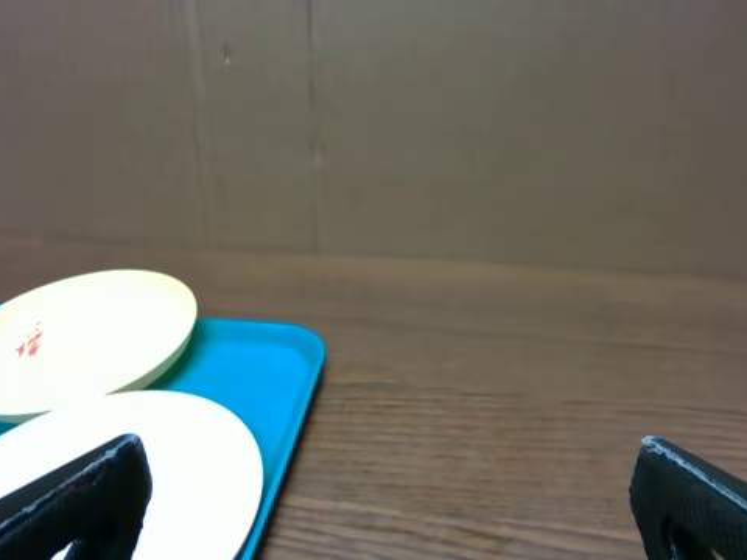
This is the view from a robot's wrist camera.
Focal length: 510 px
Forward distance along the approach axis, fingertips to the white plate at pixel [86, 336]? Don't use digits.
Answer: Three hundred eleven millimetres.
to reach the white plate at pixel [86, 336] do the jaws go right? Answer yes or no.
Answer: No.
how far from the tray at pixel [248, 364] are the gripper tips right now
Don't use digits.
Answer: Three hundred forty-nine millimetres.
